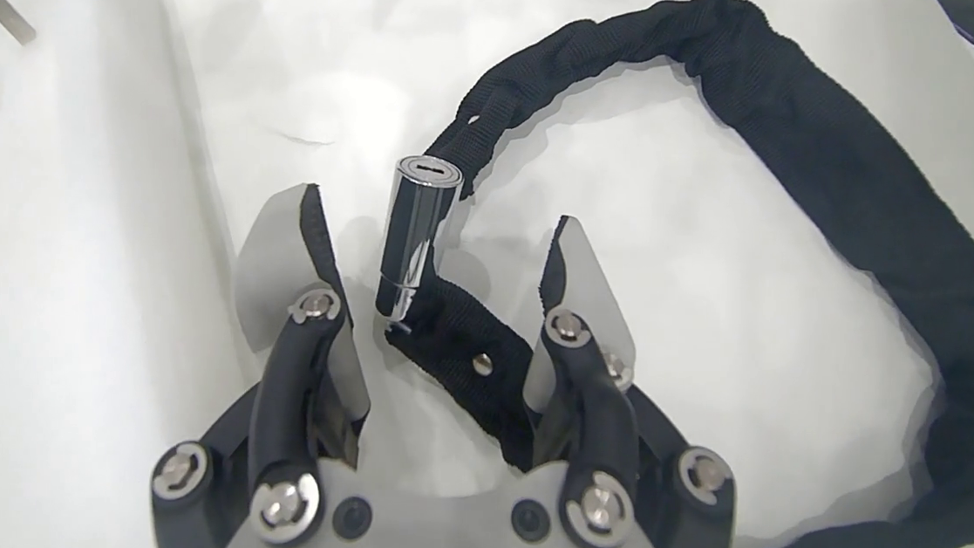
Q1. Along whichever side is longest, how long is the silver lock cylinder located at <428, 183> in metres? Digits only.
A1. 0.049

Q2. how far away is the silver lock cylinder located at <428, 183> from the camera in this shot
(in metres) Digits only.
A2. 0.110

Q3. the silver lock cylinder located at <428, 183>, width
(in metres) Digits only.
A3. 0.017

